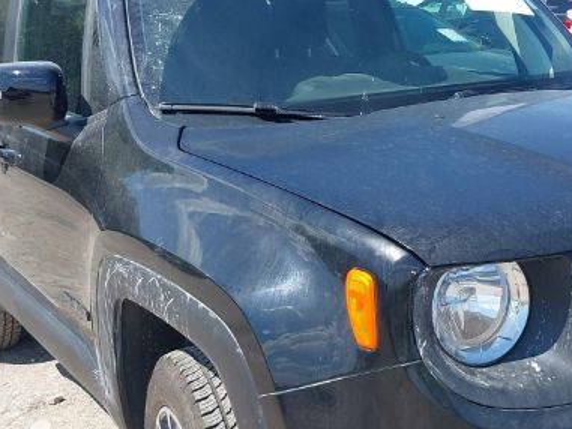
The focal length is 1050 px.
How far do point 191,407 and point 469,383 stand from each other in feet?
2.49

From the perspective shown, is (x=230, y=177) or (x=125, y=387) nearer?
(x=230, y=177)

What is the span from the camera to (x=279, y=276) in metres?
2.25

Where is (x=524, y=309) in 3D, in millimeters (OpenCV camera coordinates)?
(498, 199, 2166)

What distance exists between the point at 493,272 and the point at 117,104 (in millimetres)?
1417

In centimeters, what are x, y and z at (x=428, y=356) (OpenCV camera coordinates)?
(28, 28, 207)

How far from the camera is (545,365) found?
2138mm

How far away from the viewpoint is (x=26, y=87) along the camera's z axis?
3192mm

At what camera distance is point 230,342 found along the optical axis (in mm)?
2337

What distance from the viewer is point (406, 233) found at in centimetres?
212

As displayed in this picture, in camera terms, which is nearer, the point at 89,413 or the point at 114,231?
the point at 114,231

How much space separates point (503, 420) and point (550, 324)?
241 millimetres

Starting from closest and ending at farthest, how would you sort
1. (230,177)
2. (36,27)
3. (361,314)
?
(361,314) → (230,177) → (36,27)

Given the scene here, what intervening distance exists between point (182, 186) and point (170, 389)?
0.51 m

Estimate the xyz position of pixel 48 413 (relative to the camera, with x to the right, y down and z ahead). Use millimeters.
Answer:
(-1012, 852, 4573)

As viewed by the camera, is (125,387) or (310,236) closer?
(310,236)

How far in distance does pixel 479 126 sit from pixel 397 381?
958 mm

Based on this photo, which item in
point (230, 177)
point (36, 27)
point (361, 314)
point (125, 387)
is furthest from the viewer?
point (36, 27)

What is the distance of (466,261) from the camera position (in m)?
2.08

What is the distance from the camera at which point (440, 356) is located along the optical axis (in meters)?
2.08

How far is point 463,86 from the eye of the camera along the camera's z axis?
331cm

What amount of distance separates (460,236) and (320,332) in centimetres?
34

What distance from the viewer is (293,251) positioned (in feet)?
7.35
